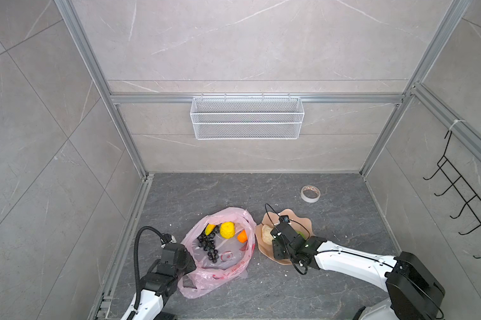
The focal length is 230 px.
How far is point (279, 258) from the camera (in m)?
0.79
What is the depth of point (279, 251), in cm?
79.1
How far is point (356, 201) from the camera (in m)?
1.12
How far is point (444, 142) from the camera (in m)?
0.75
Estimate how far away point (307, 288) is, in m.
0.86
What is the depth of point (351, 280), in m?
0.88
